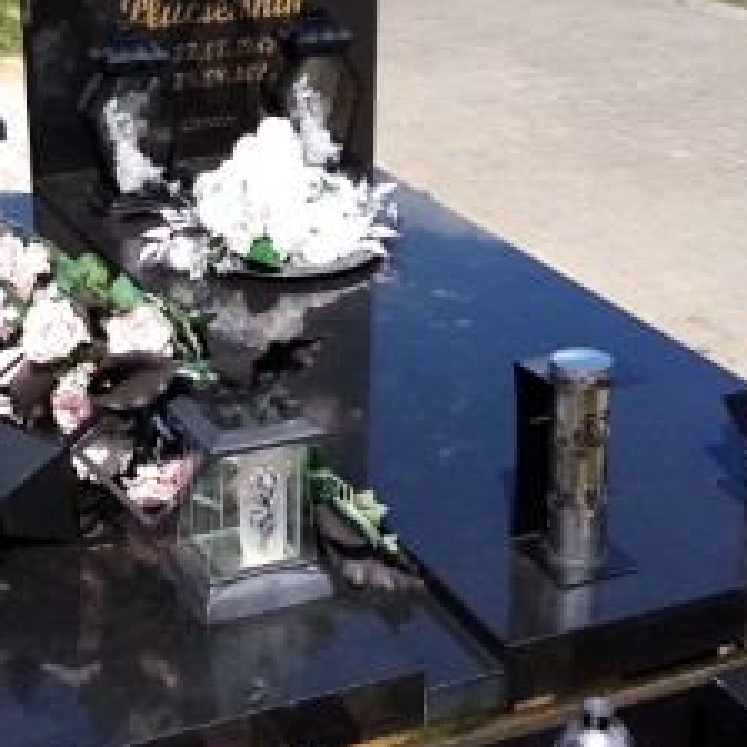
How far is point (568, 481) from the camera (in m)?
1.91
